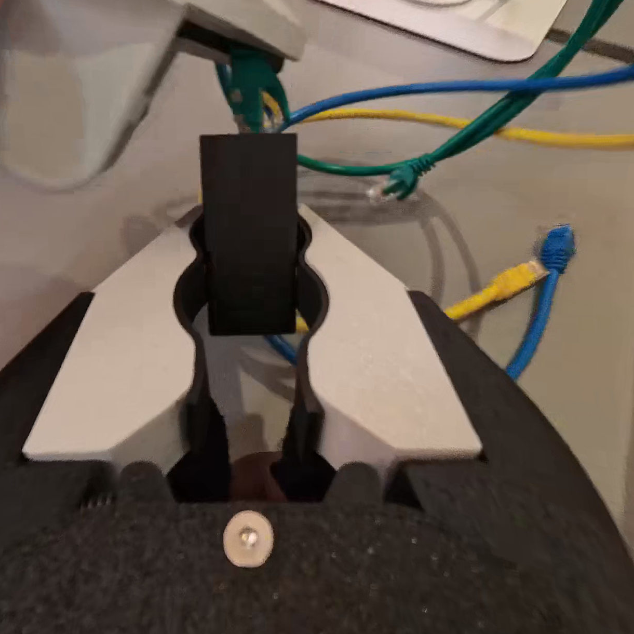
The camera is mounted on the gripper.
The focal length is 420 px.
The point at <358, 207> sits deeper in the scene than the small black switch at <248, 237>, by 15.6 centimeters.
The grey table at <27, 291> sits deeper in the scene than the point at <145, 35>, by 13.9 centimeters.
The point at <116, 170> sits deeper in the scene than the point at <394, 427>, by 17.7 centimeters.
